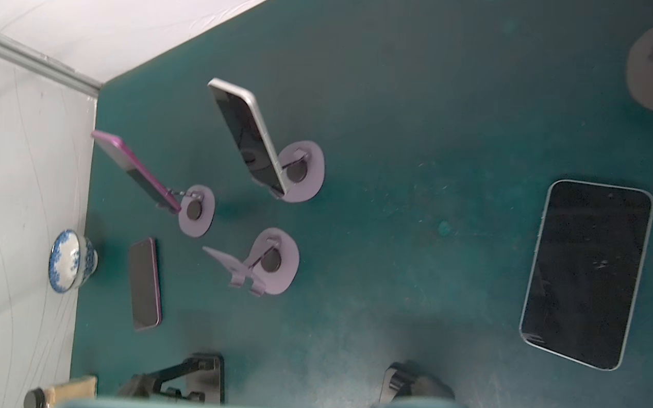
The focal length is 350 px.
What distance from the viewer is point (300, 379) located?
0.448 meters

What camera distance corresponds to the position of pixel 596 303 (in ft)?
1.127

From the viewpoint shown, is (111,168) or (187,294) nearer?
(187,294)

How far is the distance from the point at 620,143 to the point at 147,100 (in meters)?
0.748

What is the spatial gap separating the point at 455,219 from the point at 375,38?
25.0 cm

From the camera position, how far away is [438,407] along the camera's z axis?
8.9 centimetres

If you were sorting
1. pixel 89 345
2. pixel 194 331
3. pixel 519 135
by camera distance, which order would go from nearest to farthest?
1. pixel 519 135
2. pixel 194 331
3. pixel 89 345

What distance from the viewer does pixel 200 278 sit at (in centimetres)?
54.9

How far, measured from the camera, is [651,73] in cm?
35.9

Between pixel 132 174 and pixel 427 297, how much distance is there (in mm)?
412

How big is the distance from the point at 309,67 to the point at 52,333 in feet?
2.412

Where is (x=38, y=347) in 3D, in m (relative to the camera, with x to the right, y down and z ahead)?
(-0.601, 0.282, 0.644)

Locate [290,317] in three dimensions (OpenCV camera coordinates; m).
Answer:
(-0.050, 0.143, 0.468)

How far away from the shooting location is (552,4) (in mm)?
405

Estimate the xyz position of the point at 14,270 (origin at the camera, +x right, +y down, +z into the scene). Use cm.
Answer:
(-63.1, 12.6, 61.5)

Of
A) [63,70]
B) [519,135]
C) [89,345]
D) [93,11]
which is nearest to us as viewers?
[519,135]

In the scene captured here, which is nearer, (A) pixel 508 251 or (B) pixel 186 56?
(A) pixel 508 251

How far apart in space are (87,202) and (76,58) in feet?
0.992

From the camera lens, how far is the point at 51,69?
2.240 ft

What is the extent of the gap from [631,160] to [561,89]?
0.087m

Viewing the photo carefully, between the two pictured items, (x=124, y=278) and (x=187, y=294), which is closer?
(x=187, y=294)

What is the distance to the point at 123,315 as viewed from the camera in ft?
2.020

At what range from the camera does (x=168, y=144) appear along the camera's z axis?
0.643 m
